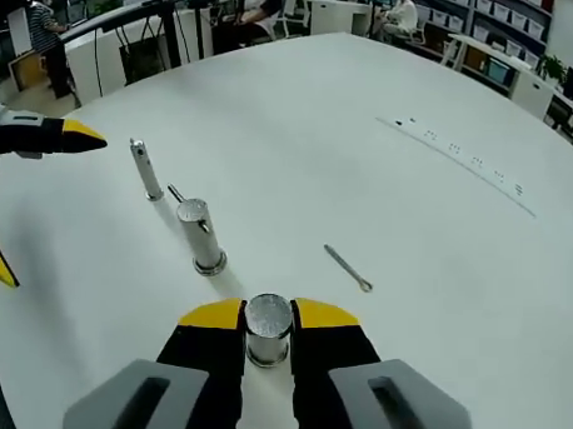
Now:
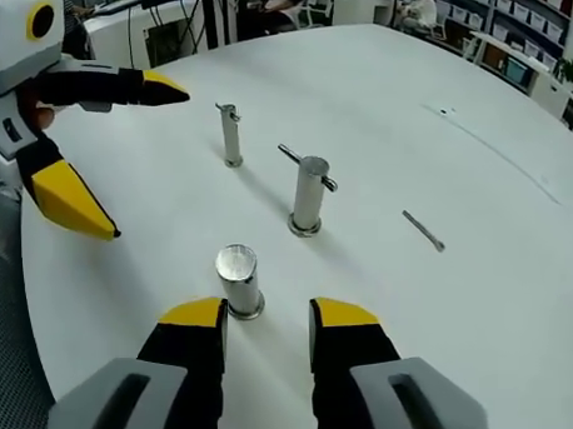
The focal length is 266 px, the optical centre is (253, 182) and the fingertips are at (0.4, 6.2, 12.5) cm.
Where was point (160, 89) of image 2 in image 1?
[79, 137]
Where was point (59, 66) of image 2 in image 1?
out of view
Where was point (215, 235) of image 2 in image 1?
[128, 271]
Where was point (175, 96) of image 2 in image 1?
[93, 143]
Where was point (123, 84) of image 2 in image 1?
[46, 134]
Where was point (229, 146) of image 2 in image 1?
[146, 181]
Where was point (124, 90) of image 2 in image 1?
[48, 140]
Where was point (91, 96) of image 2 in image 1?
[22, 147]
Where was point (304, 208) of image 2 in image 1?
[198, 248]
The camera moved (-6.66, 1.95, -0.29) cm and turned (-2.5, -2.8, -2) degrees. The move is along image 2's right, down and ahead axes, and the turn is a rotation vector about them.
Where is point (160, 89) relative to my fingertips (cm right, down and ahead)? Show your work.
Match in image 1: (79, 137)
Lens distortion: too large to triangulate
Estimated depth ≈ 20.1 cm
Right of the camera ≈ -7.7 cm
Down from the camera ≈ -7.8 cm
From the fingertips = (right, down, depth) - fingertips = (-7.7, -7.8, 20.1) - (0.4, 6.2, 12.5) = (-8.1, -14.0, 7.6) cm
Between the fingers? no
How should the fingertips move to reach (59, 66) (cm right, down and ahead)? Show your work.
Match in image 1: out of view, so can't triangulate
Estimated depth ≈ 14.6 cm
Right of the camera ≈ -14.7 cm
Down from the camera ≈ -8.8 cm
From the fingertips = (right, down, depth) - fingertips = (-14.7, -8.8, 14.6) - (0.4, 6.2, 12.5) = (-15.1, -15.0, 2.1) cm
Between the fingers? no
